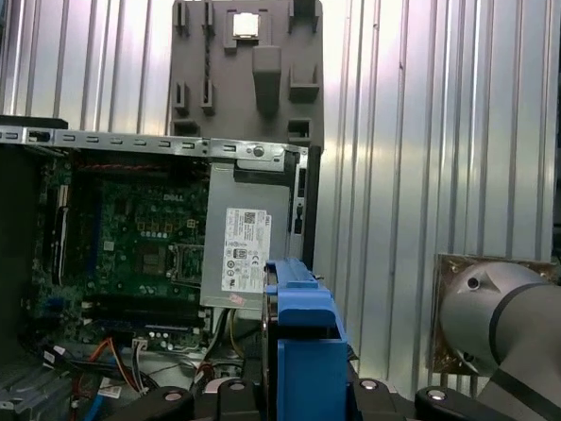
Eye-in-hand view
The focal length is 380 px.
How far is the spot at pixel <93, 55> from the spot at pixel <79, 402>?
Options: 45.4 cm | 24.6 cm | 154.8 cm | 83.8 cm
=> 45.4 cm
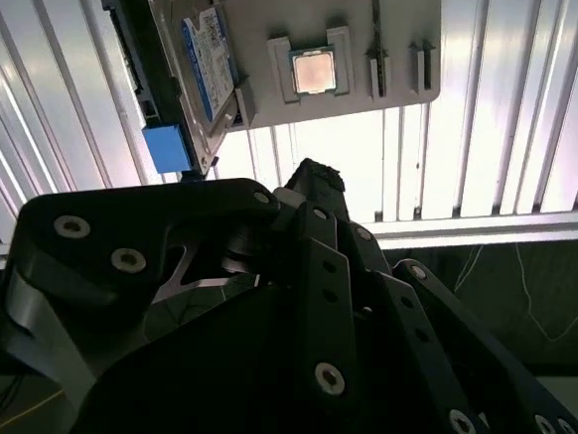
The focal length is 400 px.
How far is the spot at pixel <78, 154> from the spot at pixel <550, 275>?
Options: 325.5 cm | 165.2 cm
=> 165.2 cm
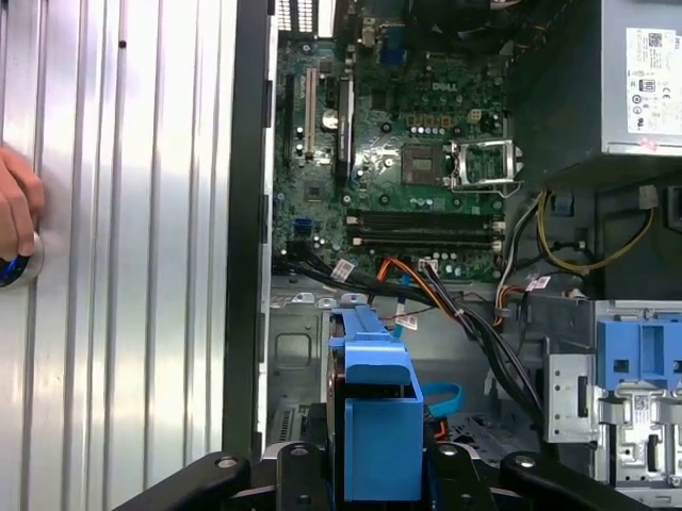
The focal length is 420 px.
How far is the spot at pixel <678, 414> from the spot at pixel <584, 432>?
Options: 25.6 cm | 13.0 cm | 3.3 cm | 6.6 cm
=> 6.6 cm
